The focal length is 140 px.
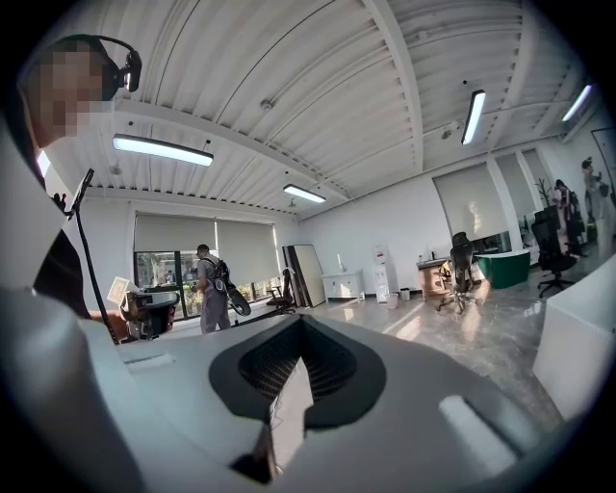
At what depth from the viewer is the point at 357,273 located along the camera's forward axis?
360.9 cm

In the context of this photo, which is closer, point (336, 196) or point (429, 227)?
point (429, 227)

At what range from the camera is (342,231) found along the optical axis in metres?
4.310

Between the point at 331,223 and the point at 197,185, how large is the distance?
370.4cm

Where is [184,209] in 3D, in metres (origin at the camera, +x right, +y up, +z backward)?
(-2.664, 0.730, -2.633)

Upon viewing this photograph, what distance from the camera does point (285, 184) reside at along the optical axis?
3.064 m

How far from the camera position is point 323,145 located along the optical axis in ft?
6.794

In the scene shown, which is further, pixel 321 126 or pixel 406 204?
pixel 406 204

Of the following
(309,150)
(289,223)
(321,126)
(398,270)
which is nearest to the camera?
(321,126)

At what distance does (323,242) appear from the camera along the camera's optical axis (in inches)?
186.76

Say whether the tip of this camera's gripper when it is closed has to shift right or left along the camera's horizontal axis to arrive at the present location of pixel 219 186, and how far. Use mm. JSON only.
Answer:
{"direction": "left", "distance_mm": 1726}

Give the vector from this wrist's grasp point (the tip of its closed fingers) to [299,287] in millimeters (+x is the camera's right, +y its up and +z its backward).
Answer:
(-146, -1268, -4054)

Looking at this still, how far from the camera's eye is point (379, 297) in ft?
10.309

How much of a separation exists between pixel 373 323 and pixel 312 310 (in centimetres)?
175.9

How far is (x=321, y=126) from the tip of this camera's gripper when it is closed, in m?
2.286

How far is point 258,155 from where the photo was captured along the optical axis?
71.00 inches

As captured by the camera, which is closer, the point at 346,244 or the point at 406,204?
the point at 406,204

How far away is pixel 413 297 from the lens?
2.836m

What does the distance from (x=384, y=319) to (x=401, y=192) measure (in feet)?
9.850

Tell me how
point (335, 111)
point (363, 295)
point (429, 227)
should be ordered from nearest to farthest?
point (335, 111) < point (429, 227) < point (363, 295)

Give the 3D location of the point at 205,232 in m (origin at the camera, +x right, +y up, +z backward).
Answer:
(-2.349, 0.234, -3.047)

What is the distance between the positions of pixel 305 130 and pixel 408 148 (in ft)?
6.790

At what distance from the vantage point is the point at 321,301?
13.522 feet

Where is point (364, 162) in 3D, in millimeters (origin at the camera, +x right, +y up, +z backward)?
(1175, 1591, -2556)

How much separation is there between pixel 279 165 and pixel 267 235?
2.624 m

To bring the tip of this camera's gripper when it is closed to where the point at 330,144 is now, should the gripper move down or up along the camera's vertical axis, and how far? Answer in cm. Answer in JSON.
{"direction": "up", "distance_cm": 161.8}

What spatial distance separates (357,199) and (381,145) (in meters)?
1.924
